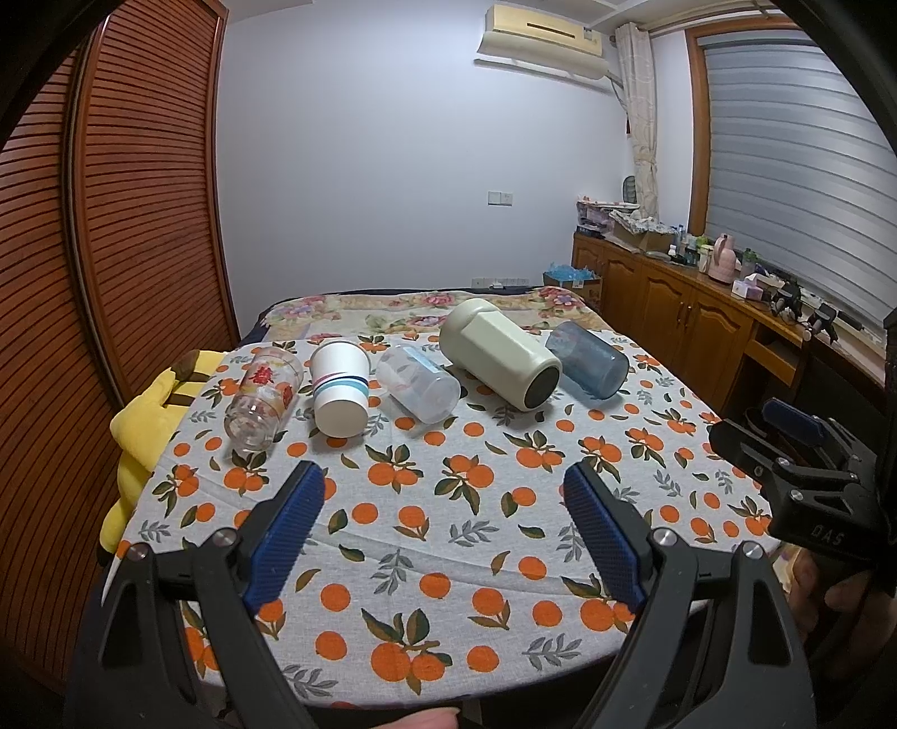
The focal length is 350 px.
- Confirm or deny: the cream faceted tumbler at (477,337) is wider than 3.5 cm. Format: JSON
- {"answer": true}
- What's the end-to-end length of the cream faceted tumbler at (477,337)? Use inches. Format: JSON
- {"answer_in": 5.9}
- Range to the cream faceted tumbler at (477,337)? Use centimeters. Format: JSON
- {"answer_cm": 38.5}
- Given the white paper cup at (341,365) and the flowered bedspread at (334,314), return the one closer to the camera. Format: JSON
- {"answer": "white paper cup"}
